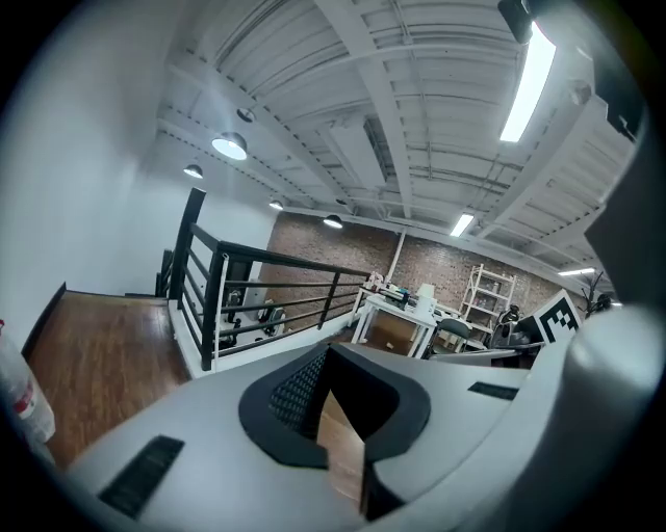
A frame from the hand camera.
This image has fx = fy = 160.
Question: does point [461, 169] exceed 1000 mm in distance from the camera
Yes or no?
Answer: yes

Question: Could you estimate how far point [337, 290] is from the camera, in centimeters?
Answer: 539.9 cm

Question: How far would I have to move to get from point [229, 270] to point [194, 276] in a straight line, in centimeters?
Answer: 159.6 cm

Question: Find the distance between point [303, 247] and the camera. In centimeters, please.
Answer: 637.8 cm

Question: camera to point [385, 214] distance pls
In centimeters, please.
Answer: 436.7 cm

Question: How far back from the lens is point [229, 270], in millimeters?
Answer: 6296 mm

